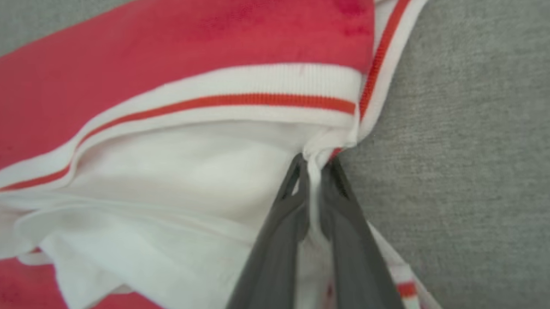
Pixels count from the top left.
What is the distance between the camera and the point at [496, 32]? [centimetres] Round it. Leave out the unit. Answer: 7
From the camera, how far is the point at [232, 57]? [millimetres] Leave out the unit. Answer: 88
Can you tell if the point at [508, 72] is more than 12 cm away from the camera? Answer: nope
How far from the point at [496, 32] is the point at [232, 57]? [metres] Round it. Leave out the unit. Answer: 0.08
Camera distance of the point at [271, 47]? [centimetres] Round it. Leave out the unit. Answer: 8
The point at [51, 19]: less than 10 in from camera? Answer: yep
